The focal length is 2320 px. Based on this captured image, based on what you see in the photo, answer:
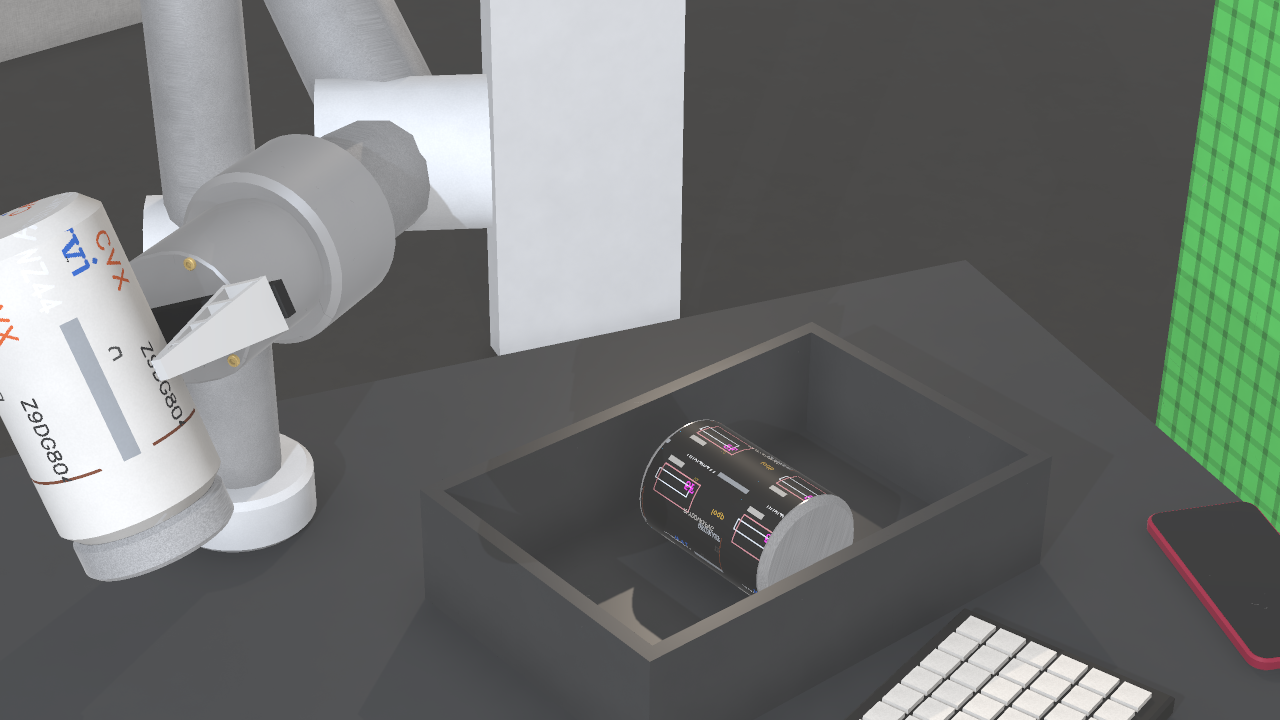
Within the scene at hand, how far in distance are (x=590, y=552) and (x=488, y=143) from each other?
1.430 feet

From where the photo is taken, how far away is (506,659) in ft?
4.20

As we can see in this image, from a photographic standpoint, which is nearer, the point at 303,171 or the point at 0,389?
the point at 0,389

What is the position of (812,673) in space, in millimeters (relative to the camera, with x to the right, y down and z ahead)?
(94, 170, 1261)

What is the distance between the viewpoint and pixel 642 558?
136.4 cm

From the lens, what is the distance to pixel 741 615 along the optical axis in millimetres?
1198

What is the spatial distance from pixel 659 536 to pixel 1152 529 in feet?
0.97

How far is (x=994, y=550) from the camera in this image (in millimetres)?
1330

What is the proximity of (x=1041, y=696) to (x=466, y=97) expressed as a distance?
0.47 m

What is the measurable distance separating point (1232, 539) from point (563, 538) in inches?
15.59

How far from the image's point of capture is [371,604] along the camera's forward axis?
4.359ft

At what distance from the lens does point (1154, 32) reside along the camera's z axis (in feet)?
14.38

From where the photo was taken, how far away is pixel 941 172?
3.86 metres

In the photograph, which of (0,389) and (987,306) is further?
(987,306)

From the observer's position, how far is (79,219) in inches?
31.51

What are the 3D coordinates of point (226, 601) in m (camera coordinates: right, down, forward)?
(-0.237, 0.138, 1.330)

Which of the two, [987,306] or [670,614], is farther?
[987,306]
